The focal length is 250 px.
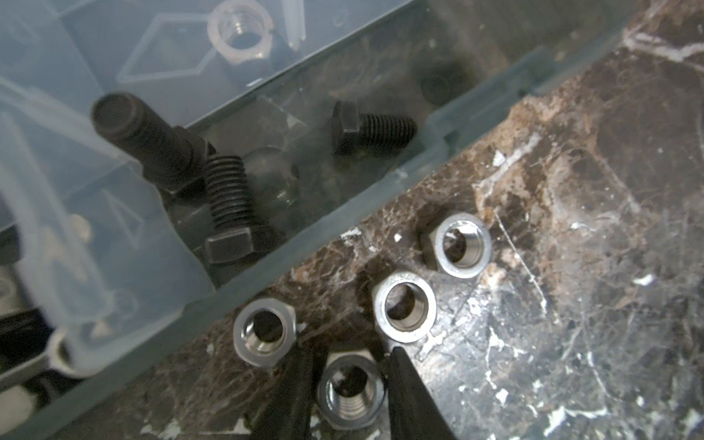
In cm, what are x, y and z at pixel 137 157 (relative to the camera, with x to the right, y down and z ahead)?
(-6.3, -1.7, 7.4)

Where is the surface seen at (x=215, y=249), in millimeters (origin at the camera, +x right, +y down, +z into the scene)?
(-41, 8, 75)

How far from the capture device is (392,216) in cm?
10.9

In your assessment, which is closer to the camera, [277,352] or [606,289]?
[277,352]

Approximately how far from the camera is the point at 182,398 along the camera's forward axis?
0.307ft

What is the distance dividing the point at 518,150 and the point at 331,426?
0.411 ft

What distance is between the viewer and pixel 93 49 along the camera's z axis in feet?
0.327

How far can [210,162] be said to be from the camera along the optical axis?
0.084m

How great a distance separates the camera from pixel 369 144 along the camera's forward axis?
3.93 inches

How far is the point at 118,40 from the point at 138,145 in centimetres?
6.9

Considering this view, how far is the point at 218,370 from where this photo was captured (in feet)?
0.314

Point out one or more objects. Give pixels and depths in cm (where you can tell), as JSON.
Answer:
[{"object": "organizer box", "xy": [323, 227]}, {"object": "counter", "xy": [579, 267], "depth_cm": 11.6}, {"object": "black screws", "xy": [373, 126], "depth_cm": 9.4}, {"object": "silver nut", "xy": [351, 388], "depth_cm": 9.6}]

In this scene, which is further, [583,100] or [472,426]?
[583,100]

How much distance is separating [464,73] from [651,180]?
105 mm

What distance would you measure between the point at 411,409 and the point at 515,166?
0.343 feet

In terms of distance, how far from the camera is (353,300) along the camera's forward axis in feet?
0.340

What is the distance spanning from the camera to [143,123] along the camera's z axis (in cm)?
6.7

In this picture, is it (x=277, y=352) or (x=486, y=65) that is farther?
(x=486, y=65)
